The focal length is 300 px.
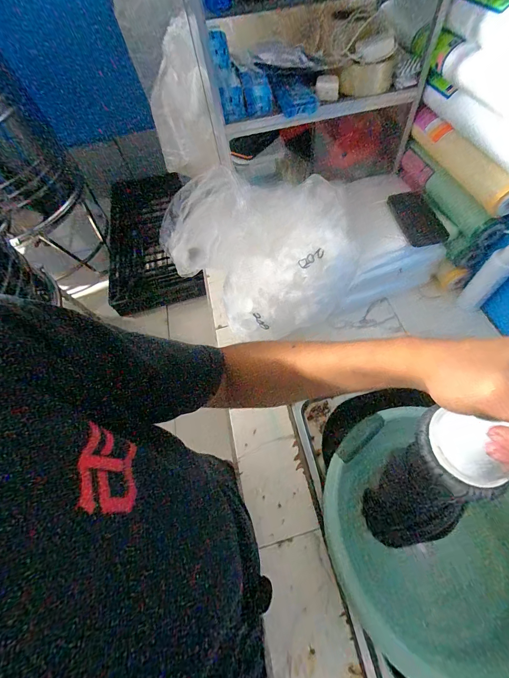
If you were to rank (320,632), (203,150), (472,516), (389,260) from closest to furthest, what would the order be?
(472,516) → (320,632) → (389,260) → (203,150)

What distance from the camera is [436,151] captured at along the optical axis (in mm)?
542

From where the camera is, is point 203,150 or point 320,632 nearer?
point 320,632

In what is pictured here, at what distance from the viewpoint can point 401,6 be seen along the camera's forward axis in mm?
413

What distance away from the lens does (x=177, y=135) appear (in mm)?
814

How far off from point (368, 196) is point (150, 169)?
625 mm

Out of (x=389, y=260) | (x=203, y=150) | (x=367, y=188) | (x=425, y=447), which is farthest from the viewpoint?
(x=203, y=150)

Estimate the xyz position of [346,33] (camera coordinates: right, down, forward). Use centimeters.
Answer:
(16.8, -56.4, 47.5)

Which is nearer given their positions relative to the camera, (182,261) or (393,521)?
(393,521)

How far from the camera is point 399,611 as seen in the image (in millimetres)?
421

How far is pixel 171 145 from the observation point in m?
0.848

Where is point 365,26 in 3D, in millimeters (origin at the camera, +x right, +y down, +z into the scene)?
(192, -544, 442)

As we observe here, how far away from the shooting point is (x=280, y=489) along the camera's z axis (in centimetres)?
55.0

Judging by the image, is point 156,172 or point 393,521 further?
point 156,172

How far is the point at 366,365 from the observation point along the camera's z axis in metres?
0.236

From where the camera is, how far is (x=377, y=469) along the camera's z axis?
1.690ft

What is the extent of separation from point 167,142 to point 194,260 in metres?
0.528

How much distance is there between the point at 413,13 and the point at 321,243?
1.370ft

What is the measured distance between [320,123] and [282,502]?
69.7 centimetres

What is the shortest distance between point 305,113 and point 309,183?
154 millimetres

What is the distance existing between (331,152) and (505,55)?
1.037ft

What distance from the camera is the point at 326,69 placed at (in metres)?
0.482

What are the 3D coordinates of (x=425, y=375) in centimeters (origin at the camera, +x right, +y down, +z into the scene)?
(11.5, 2.2, 19.7)
